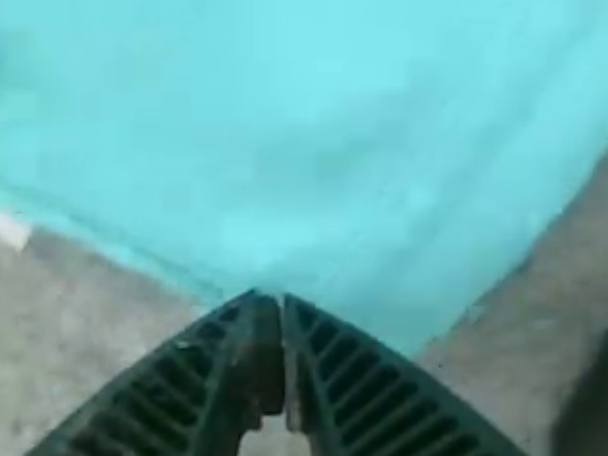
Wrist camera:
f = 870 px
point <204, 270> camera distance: 0.148 metres
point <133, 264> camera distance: 0.148 metres
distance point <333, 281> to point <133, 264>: 0.034 metres
